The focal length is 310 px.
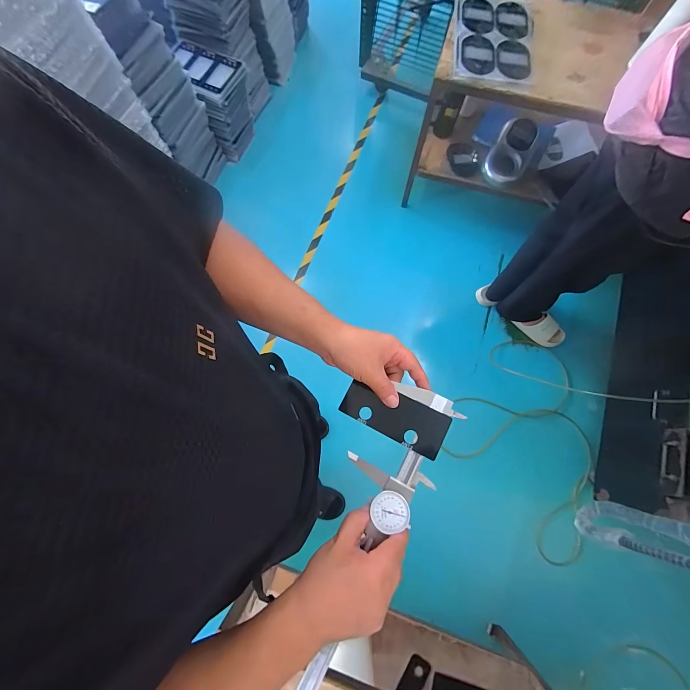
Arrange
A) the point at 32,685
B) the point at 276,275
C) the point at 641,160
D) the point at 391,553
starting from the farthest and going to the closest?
1. the point at 641,160
2. the point at 276,275
3. the point at 391,553
4. the point at 32,685

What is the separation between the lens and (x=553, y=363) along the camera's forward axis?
1292mm

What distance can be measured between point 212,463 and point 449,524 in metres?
1.43

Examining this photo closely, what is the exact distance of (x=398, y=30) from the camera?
5.278 feet

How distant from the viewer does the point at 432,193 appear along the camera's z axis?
4.798 feet

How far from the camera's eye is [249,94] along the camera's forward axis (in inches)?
57.79

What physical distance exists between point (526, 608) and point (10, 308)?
1.59 meters

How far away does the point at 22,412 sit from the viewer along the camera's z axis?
13.6 cm

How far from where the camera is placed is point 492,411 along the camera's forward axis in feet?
4.23

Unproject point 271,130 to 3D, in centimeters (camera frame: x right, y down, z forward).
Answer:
(-38.9, -113.0, 164.0)

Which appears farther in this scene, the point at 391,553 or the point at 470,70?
the point at 470,70

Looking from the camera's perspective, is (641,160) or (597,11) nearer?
(641,160)

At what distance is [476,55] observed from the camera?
1030mm

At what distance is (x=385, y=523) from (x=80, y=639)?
26.3 cm

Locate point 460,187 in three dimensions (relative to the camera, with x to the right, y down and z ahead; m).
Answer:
(0.510, -0.699, 1.379)

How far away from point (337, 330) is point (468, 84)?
1.11m

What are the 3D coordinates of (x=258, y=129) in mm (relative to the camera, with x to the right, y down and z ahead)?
(-447, -1109, 1606)

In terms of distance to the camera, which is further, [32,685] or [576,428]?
[576,428]

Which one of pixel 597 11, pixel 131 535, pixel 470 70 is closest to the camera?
pixel 131 535

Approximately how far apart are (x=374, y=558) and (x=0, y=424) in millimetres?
303

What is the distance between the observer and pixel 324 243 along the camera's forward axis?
2.32 metres

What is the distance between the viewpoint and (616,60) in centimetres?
96.2

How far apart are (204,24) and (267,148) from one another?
0.49 meters
